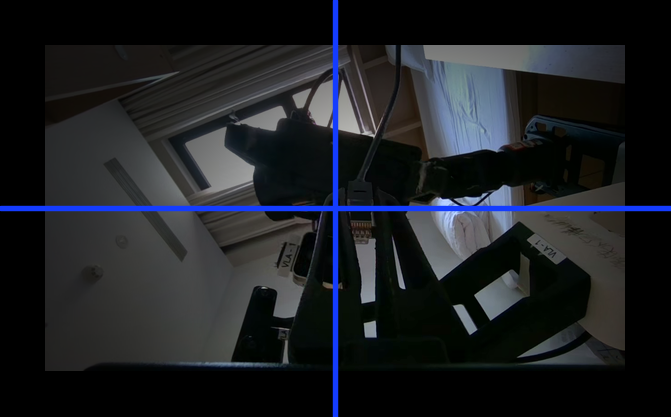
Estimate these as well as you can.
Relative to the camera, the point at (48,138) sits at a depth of 1.65 meters.
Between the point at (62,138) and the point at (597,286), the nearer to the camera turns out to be the point at (597,286).
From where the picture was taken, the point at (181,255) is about 2.40 meters away.
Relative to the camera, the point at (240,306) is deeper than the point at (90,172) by 0.79 meters.
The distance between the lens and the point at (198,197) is 2.74 meters.
